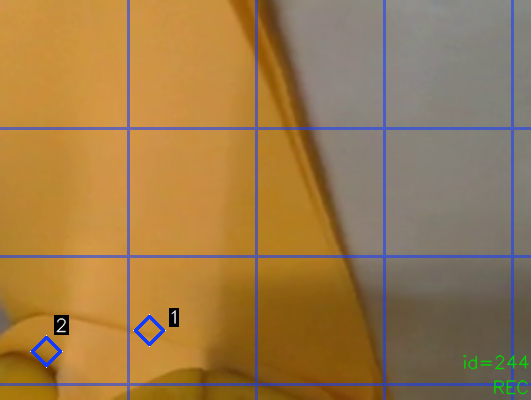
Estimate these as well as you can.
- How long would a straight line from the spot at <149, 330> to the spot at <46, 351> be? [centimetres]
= 4
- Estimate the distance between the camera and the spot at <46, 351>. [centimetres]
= 13
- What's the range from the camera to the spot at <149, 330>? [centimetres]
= 10
